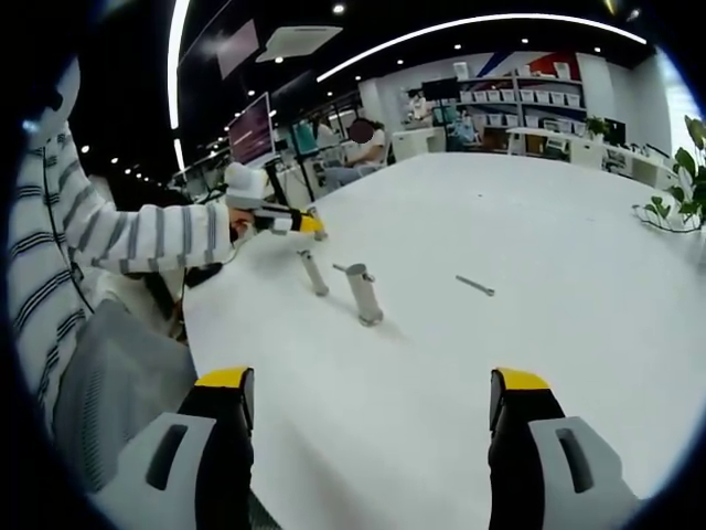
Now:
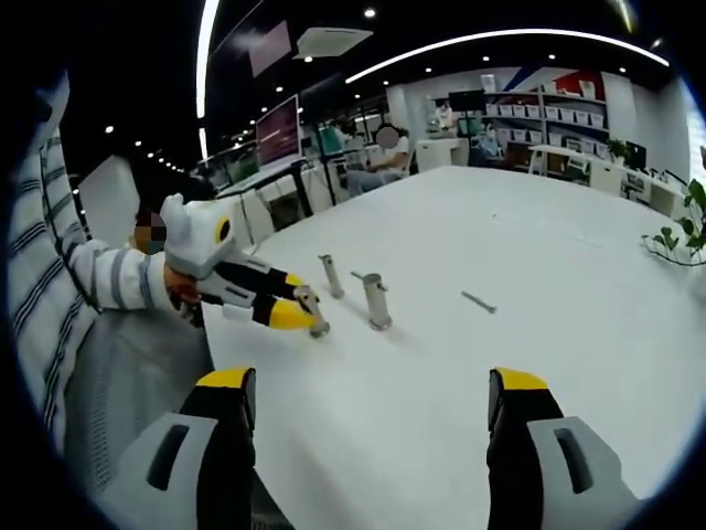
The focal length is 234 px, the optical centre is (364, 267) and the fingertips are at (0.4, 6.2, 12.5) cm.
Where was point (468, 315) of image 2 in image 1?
[464, 300]
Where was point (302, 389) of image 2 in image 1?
[295, 386]
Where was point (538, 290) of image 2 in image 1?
[534, 268]
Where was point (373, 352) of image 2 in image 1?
[365, 348]
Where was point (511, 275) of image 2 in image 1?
[504, 254]
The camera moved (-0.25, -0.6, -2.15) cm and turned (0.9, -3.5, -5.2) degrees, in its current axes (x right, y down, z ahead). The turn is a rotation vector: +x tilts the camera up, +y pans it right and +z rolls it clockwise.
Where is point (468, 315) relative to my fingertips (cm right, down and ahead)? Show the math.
Match in image 1: (464, 300)
Lens distortion: too large to triangulate
Estimated depth: about 24.8 cm
Right of the camera: about 12.0 cm
Down from the camera: about 5.6 cm
From the fingertips = (right, down, depth) - fingertips = (12.0, 5.6, 24.8) - (0.4, 6.2, 12.5) = (11.6, -0.6, 12.3) cm
If I closed now, would that point be between the fingertips? no
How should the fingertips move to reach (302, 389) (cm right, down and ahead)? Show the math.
Match in image 1: (295, 386)
Lens distortion: too large to triangulate
Estimated depth: about 20.7 cm
Right of the camera: about -6.3 cm
Down from the camera: about 12.3 cm
From the fingertips = (right, down, depth) - fingertips = (-6.3, 12.3, 20.7) - (0.4, 6.2, 12.5) = (-6.7, 6.1, 8.2) cm
If I closed now, would that point be between the fingertips? no
